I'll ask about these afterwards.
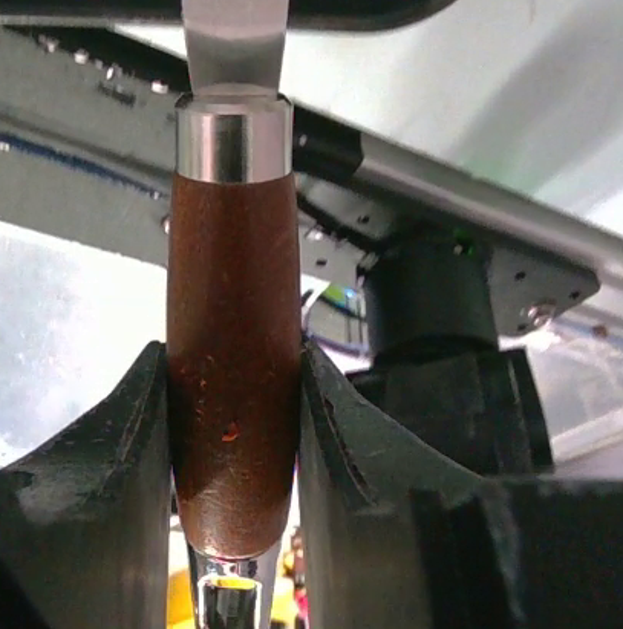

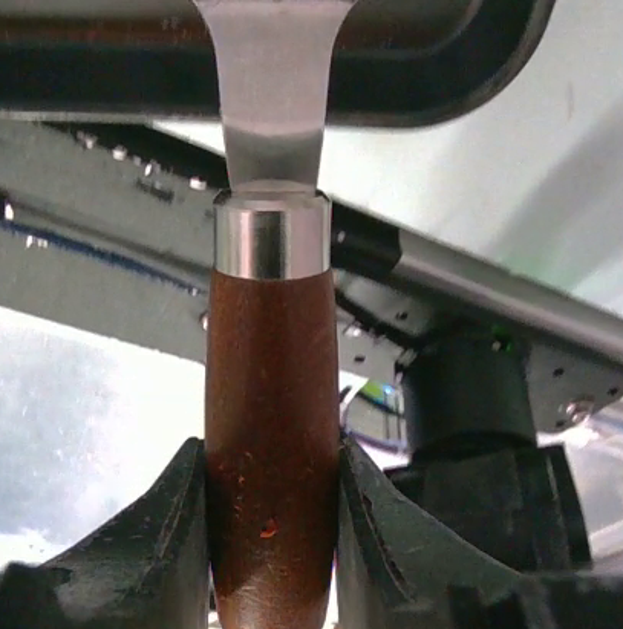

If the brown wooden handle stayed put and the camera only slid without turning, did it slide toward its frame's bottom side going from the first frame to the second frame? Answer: no
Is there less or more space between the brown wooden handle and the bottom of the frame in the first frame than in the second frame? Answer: more
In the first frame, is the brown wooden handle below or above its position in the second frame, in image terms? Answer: above
